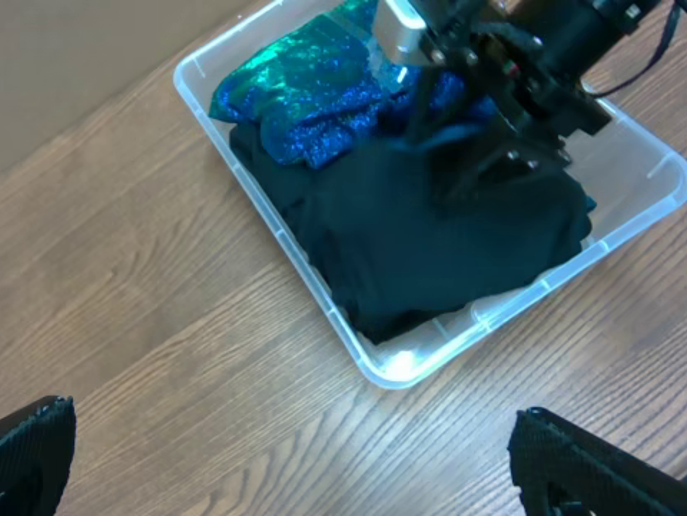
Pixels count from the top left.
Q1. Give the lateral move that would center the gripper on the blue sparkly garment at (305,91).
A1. right: 0.7 centimeters

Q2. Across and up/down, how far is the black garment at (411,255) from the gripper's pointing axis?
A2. right: 8.6 centimeters; down: 7.9 centimeters

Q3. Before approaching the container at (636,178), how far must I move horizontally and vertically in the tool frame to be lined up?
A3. right: 26.8 centimeters; down: 3.0 centimeters

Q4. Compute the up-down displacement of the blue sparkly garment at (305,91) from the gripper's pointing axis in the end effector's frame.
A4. up: 2.6 centimeters

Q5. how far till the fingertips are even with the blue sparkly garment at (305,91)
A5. about 35.1 centimeters

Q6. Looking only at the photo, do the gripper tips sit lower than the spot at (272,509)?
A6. no

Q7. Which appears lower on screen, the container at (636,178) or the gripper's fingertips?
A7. the gripper's fingertips

